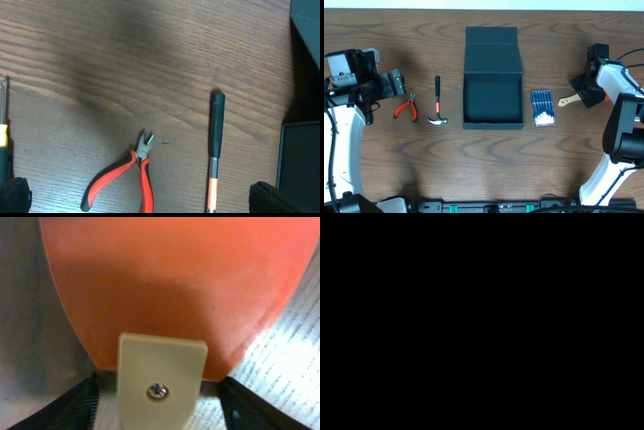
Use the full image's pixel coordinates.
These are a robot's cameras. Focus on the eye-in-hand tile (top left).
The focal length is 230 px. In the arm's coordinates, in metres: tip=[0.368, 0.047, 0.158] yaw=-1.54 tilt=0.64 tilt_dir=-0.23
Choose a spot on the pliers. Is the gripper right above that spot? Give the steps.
Pliers: at (143, 191)
Going straight down, the gripper lands at: (111, 163)
Error right in the picture ≈ 0.035 m
Error up in the picture ≈ -0.031 m
Picture right, in the arm's axes = (cos(yaw), sin(yaw)) = (cos(-1.54), sin(-1.54)) = (0.031, -1.000)
Picture up, in the arm's axes = (-sin(yaw), cos(yaw)) = (1.000, 0.031)
Move = error right * picture right + error up * picture up = 0.035 * (0.031, -1.000) + (-0.031) * (1.000, 0.031) = (-0.030, -0.036) m
Goal = tip + move = (0.368, 0.047) + (-0.030, -0.036) = (0.338, 0.011) m
Length of the move = sqrt((-0.030)^2 + (-0.036)^2) = 0.047 m
Lined up (within 0.02 m)? 0.047 >= 0.02, so no
